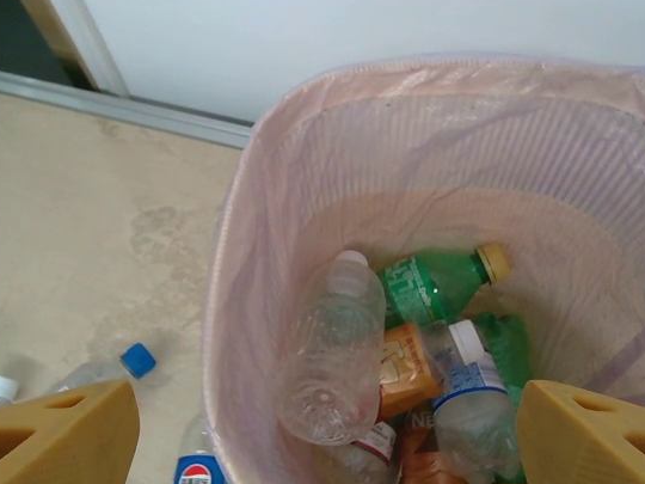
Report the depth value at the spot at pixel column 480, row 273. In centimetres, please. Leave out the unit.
37.9
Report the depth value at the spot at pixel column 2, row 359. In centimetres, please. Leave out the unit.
50.4
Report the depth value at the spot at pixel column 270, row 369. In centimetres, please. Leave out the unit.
25.5
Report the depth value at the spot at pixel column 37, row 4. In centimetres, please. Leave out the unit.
68.8
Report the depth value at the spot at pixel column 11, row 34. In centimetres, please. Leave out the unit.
80.2
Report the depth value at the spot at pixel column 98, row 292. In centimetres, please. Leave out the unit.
54.0
